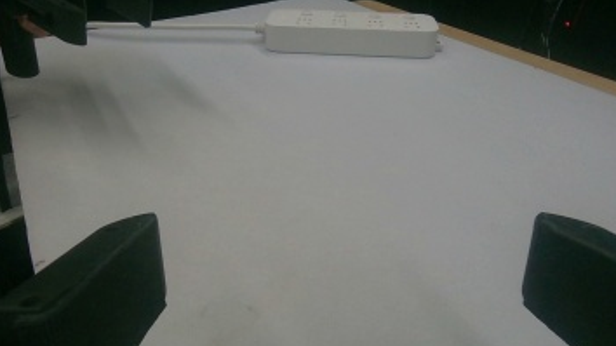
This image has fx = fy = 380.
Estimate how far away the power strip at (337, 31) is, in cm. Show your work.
Actual span ≈ 19.4 cm
Edges: (265, 29), (435, 36)
Span in pixels = √((435 - 265)² + (36 - 29)²) = 170 px
Depth = focal length × actual span / span in pixels = 380 × 19.4 / 170 = 43.4 cm
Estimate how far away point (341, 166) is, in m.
0.281
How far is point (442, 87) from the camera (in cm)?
38.5
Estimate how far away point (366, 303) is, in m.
0.192
